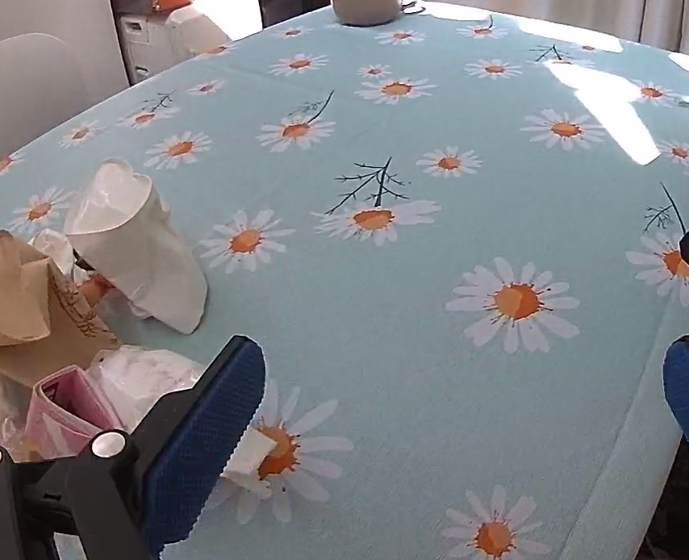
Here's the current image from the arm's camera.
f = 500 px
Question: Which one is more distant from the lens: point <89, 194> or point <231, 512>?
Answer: point <89, 194>

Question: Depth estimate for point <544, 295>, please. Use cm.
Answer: 22.7 cm

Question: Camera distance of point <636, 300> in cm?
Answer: 21.3 cm

